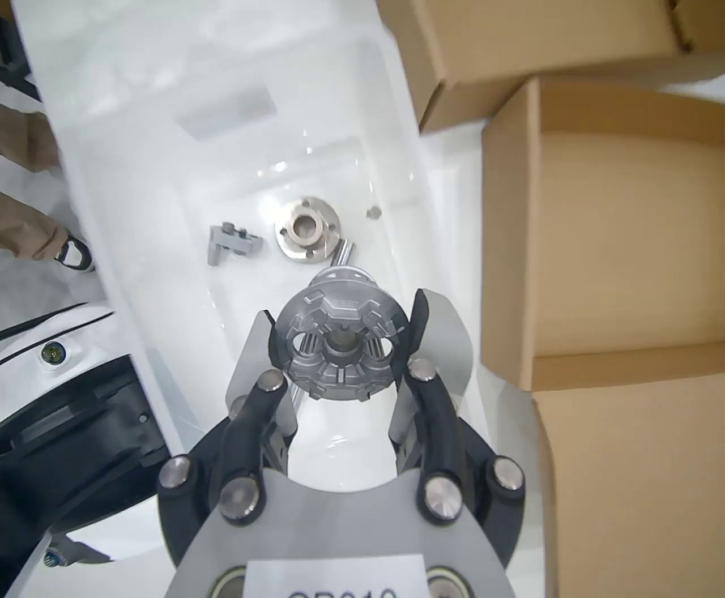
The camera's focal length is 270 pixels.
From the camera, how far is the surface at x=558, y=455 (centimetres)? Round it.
19
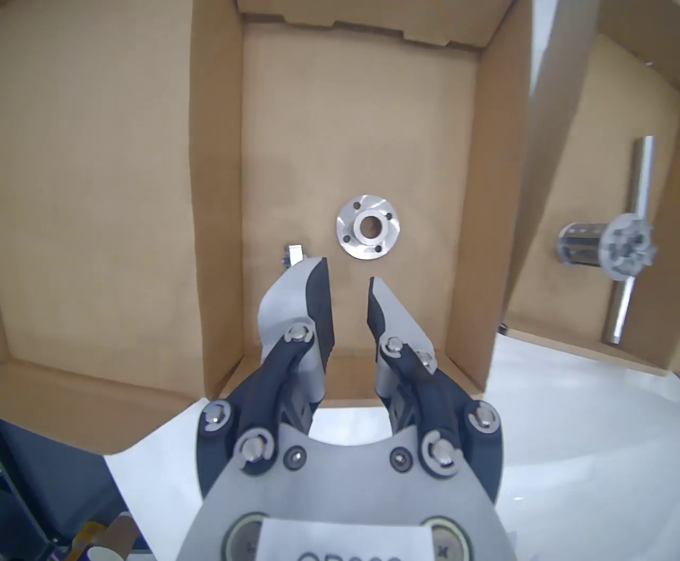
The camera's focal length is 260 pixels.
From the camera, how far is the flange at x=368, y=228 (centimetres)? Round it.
23
